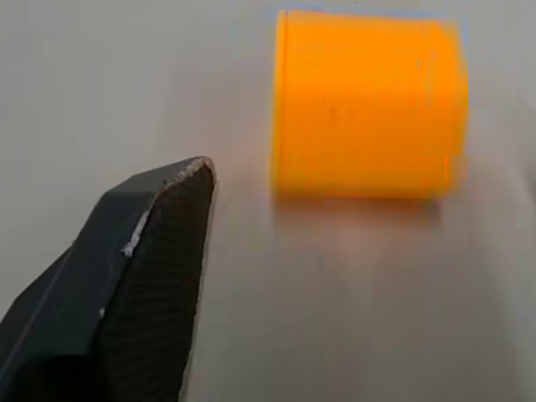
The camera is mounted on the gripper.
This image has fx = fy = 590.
<question>Does the yellow block fit in 70 millimetres of space side to side? True or false?</question>
<answer>true</answer>
